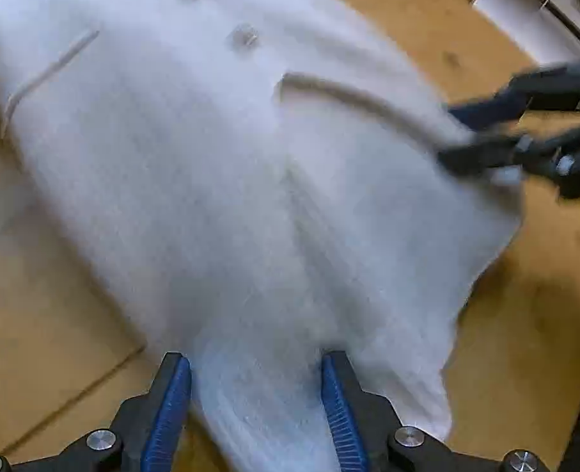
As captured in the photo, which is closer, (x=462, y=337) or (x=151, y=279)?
(x=151, y=279)

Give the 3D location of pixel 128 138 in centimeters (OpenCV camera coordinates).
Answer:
(-5.0, -3.1, 11.4)

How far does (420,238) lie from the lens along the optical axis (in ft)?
0.517

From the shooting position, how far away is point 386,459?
0.070 meters

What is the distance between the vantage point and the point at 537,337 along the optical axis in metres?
0.181

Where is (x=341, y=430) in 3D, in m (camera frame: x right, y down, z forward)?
(0.013, 0.047, 0.089)

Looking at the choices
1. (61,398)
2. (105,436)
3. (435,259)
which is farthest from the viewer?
(435,259)

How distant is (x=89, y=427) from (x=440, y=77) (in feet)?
1.001

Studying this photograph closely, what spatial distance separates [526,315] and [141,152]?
0.660ft

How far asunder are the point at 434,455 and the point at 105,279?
0.102 m

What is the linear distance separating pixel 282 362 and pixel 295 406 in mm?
14

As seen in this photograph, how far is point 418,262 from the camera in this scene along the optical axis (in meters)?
0.153

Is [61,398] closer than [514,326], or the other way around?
[61,398]

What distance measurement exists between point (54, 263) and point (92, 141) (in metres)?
0.044

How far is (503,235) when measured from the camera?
0.593 feet

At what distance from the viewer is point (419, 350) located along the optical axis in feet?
0.423

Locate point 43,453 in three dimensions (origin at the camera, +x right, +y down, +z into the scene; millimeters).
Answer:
(-74, 65, 89)

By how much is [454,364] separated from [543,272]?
10.6 centimetres

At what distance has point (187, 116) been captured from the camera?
0.119 m

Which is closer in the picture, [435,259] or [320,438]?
[320,438]

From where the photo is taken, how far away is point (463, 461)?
70 mm

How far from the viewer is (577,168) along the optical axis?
0.457ft

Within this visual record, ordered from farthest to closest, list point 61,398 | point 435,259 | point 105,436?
point 435,259 > point 61,398 > point 105,436
